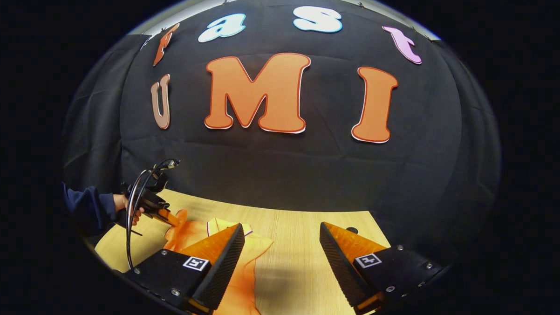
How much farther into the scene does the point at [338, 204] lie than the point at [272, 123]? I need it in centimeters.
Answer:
by 11.5 cm
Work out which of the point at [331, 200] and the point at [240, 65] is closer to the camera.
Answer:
The point at [240, 65], I think.
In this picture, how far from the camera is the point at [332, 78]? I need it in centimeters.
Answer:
About 37.1 cm from the camera.
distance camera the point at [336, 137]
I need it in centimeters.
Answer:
About 44.6 cm.
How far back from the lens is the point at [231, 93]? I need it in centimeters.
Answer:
It's about 42.0 cm away.
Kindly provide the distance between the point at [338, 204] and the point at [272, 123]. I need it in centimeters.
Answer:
Approximately 45.0 cm.
